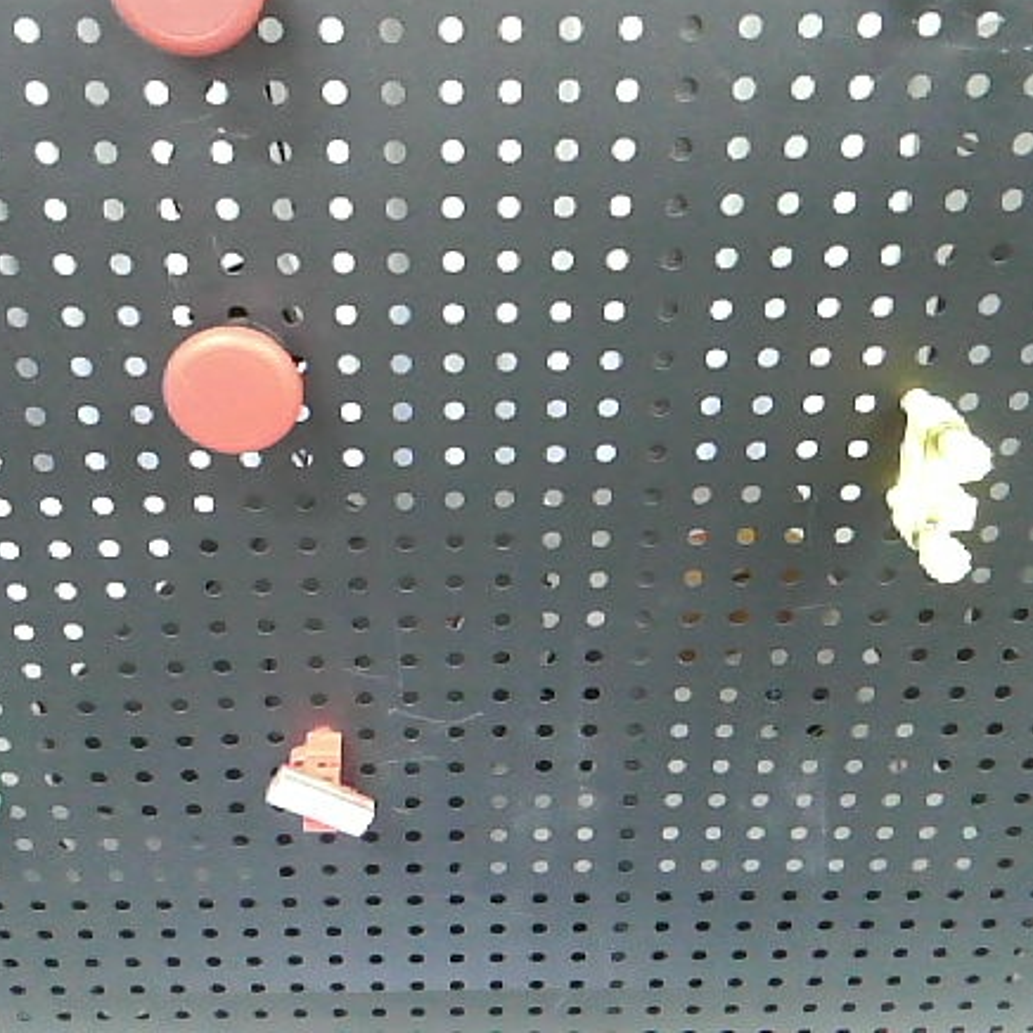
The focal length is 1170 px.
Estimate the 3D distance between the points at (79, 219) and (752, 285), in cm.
19.3
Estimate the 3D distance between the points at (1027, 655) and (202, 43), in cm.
33.1
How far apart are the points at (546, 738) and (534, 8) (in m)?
0.242
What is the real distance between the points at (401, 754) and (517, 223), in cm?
19.5
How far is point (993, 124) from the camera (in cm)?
32.3
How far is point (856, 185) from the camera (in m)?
0.330
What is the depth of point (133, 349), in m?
0.344
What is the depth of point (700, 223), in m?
0.332
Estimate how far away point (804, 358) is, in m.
0.351
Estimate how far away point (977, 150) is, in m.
0.326
